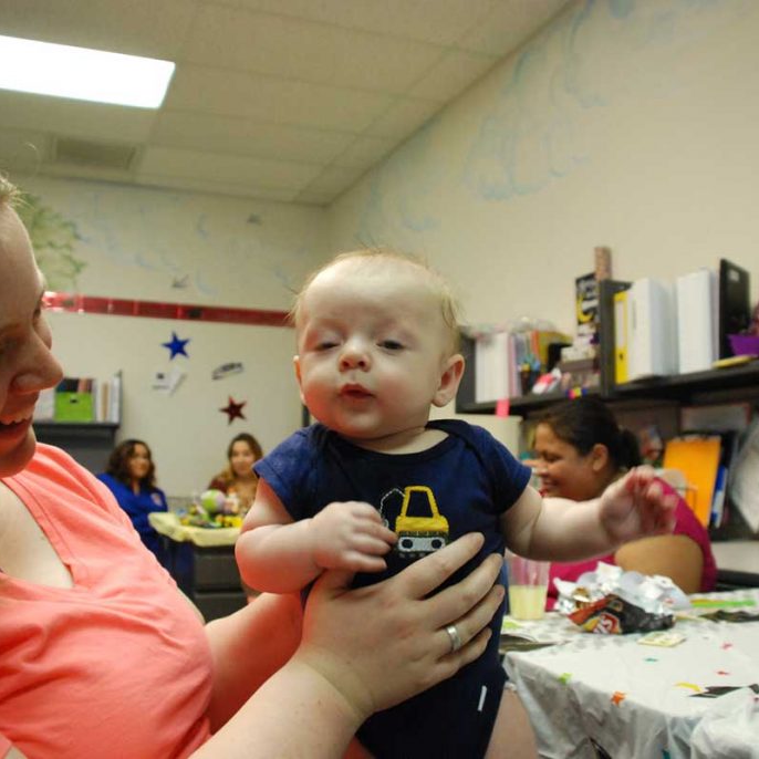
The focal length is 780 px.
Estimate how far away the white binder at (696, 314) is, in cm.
294.1
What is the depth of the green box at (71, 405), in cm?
629.3
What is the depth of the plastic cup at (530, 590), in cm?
184.1
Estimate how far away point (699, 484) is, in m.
3.19
